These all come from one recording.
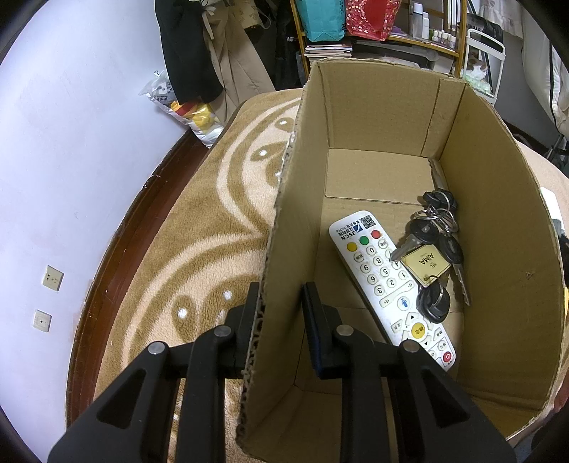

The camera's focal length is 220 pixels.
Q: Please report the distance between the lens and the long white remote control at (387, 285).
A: 5.4 inches
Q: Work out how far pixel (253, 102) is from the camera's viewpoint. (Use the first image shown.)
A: 15.1 inches
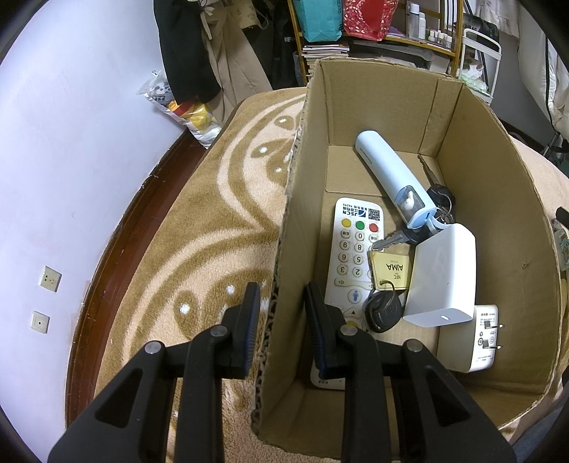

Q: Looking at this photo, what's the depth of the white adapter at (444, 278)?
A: 4.2 inches
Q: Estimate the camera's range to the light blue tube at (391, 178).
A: 6.5 inches
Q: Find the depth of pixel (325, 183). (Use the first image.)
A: 8.1 inches
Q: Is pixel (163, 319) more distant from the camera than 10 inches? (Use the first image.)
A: Nope
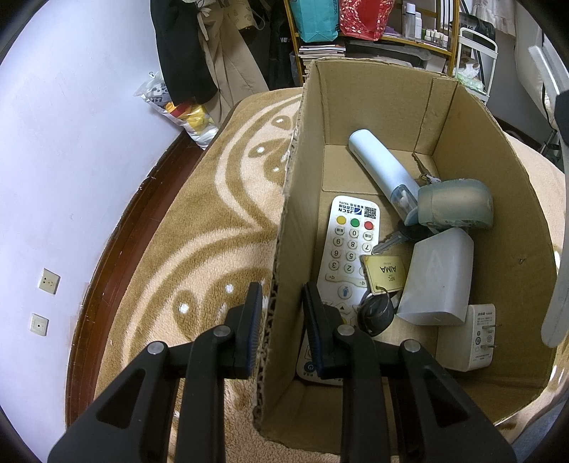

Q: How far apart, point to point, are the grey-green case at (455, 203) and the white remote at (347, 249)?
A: 3.4 inches
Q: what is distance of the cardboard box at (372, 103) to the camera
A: 6.8 inches
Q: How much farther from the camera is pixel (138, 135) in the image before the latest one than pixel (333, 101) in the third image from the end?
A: 22.7 inches
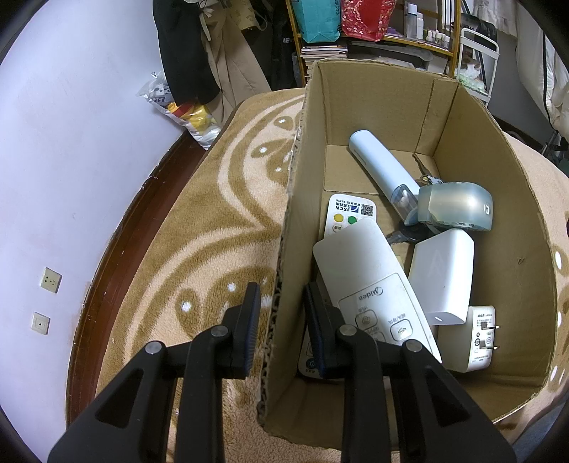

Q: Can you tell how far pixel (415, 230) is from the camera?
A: 6.2 inches
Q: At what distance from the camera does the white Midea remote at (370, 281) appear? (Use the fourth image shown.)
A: 4.7 inches
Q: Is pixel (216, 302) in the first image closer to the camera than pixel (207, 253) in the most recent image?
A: Yep
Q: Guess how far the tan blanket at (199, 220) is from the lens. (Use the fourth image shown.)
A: 9.7 inches
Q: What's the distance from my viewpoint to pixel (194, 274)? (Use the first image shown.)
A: 8.3 inches
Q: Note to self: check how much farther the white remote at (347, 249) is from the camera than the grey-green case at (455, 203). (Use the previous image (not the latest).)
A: 2.2 inches
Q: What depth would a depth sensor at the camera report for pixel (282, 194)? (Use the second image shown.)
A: 9.2 inches
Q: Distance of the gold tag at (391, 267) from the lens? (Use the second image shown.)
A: 5.8 inches
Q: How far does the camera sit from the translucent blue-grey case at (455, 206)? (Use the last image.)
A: 4.1 inches
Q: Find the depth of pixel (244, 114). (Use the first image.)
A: 13.9 inches
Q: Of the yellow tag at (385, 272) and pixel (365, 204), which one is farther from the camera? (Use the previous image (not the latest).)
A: Pixel (365, 204)
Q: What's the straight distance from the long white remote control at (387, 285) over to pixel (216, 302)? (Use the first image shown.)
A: 5.9 inches
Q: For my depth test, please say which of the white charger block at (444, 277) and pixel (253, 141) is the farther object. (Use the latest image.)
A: Pixel (253, 141)
